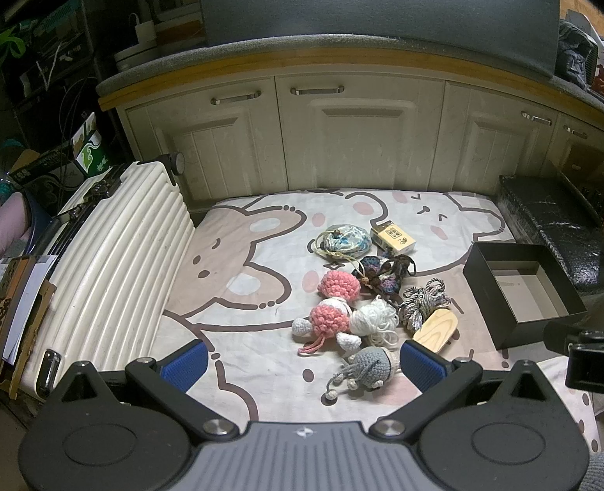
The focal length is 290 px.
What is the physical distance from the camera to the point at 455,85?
0.461 m

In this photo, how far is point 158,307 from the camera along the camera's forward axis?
1.496 feet

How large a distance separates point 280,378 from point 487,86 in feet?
2.077

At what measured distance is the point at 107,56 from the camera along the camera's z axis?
0.477 meters

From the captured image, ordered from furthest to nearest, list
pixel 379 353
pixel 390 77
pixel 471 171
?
1. pixel 471 171
2. pixel 390 77
3. pixel 379 353

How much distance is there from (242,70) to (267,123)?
0.135 metres

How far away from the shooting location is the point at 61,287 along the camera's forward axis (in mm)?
283

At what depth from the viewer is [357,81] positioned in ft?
1.633

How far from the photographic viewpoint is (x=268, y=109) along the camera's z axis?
55.0 cm

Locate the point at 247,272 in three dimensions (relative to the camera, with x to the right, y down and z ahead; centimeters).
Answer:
(-9.8, 4.8, 51.5)

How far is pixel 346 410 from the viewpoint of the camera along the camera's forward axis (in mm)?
319

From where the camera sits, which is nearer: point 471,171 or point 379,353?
point 379,353

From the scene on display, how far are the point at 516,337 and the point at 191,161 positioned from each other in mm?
737

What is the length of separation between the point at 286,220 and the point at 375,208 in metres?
0.196

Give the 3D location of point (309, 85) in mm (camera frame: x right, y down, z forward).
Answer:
(14, -318, 510)

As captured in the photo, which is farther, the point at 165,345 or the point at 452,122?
the point at 452,122

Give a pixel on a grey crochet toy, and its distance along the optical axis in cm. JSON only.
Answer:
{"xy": [367, 366], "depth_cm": 31.2}

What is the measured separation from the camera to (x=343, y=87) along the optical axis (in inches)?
19.99

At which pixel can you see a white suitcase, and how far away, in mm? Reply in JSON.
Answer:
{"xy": [110, 263], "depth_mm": 349}
